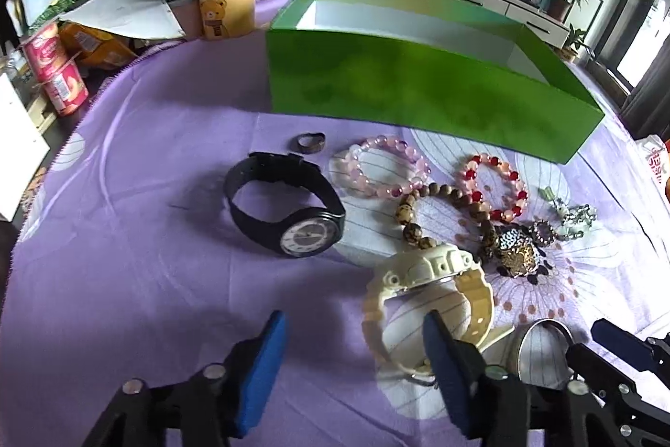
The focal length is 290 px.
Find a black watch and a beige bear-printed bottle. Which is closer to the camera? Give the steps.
Black watch: at (307, 231), depth ≈ 14.2 cm
Beige bear-printed bottle: at (222, 11), depth ≈ 24.2 cm
Depths: 14.2 < 24.2
Answer: black watch
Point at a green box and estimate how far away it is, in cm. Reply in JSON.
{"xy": [378, 52], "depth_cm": 16.1}
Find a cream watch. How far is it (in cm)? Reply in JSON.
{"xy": [411, 270], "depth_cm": 11.9}
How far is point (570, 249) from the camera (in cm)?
18.5
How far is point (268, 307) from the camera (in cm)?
14.2
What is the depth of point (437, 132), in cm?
22.2
